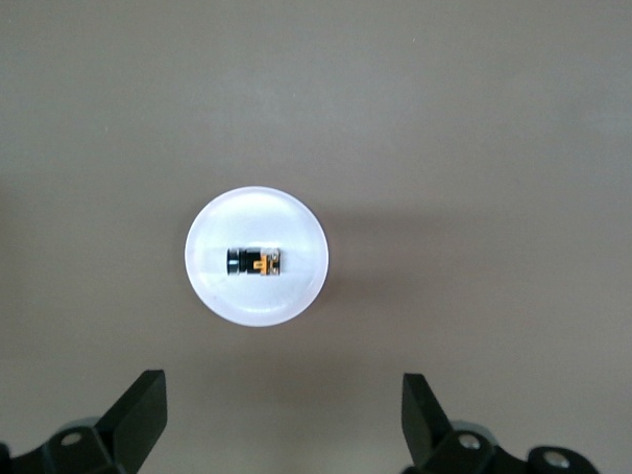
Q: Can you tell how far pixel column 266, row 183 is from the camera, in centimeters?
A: Roughly 51.8 cm.
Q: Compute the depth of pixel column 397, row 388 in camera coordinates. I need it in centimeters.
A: Roughly 57.5 cm.
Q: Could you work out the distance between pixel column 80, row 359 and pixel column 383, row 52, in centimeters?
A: Roughly 57.9 cm.
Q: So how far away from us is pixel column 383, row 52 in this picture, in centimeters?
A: Roughly 48.7 cm.
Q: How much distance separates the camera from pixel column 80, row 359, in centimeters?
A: Roughly 56.5 cm.
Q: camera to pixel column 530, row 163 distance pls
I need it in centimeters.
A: Roughly 51.5 cm.
